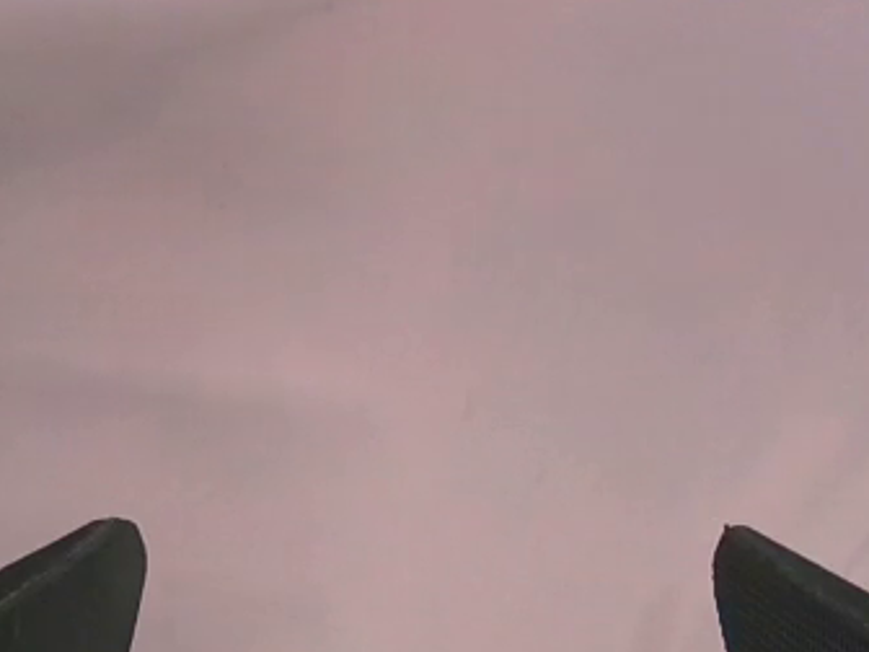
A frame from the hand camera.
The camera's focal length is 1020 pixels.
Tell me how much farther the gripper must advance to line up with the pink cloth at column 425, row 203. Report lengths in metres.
0.114 m
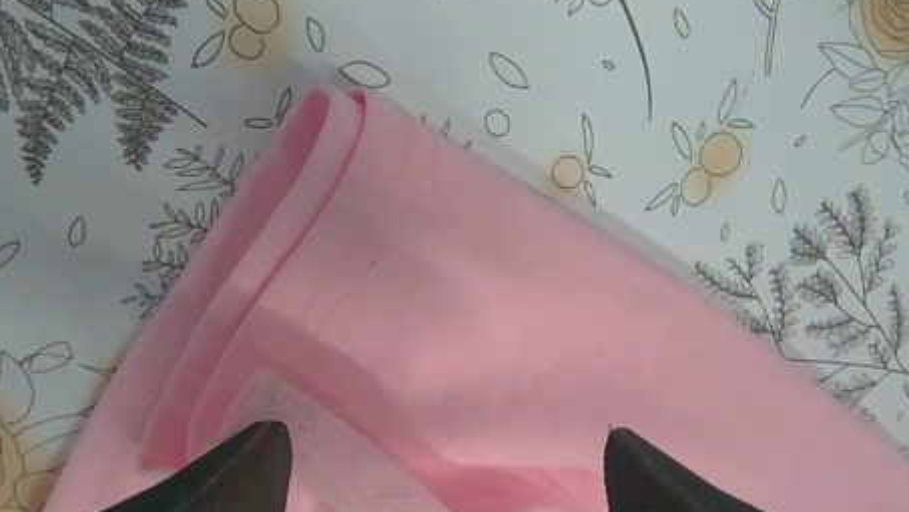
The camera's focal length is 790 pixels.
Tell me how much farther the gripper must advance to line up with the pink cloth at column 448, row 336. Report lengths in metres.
0.041 m
